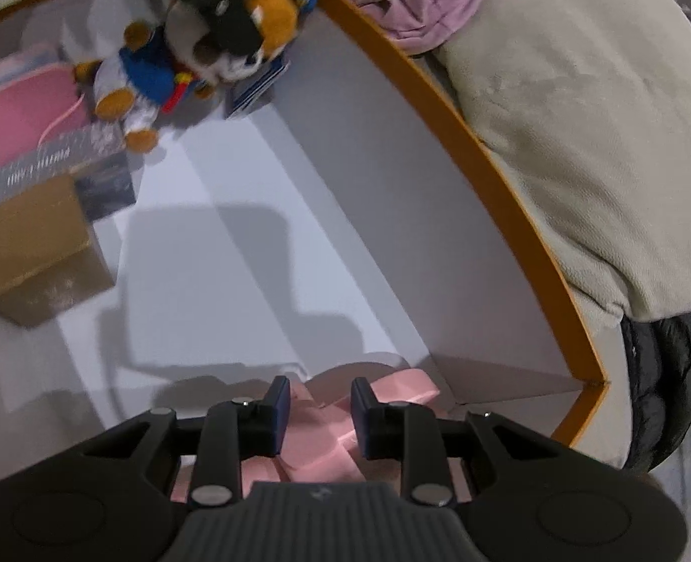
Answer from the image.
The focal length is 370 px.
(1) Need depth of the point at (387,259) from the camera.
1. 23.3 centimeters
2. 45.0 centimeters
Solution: 1
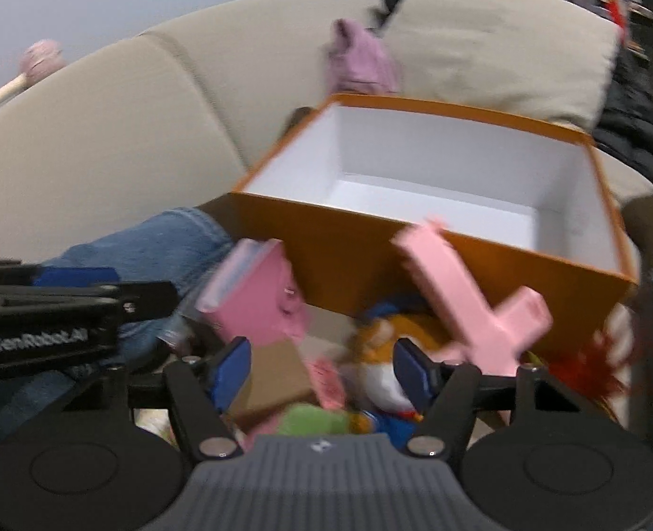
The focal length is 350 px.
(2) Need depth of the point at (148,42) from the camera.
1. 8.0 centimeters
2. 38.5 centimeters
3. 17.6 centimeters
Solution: 2
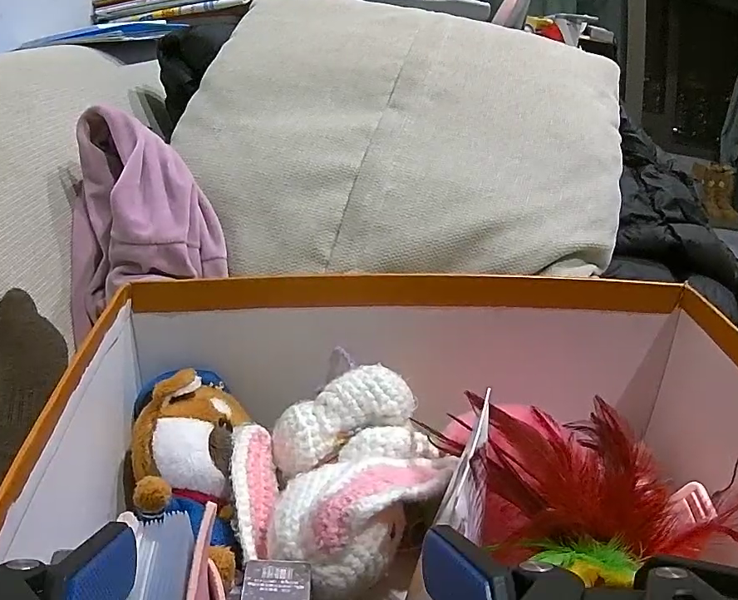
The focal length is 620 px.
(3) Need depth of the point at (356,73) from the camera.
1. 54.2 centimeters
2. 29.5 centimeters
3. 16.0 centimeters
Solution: 1
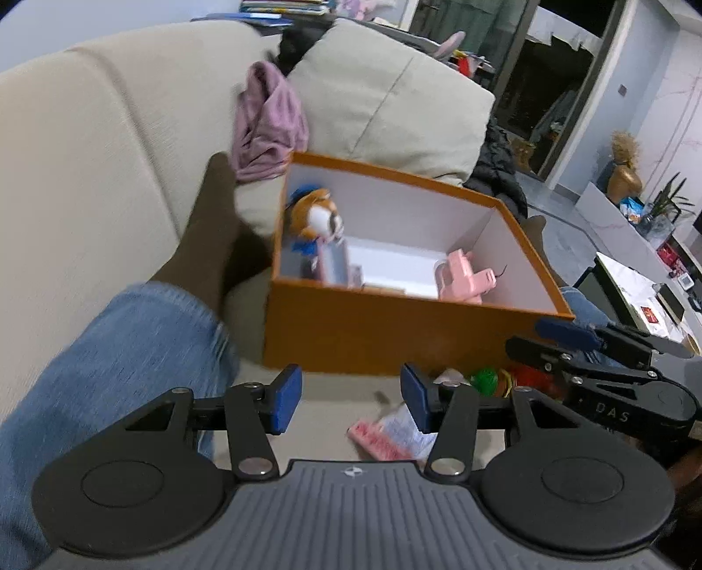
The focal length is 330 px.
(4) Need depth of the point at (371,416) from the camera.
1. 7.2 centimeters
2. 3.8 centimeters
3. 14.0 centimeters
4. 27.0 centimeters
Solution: 4
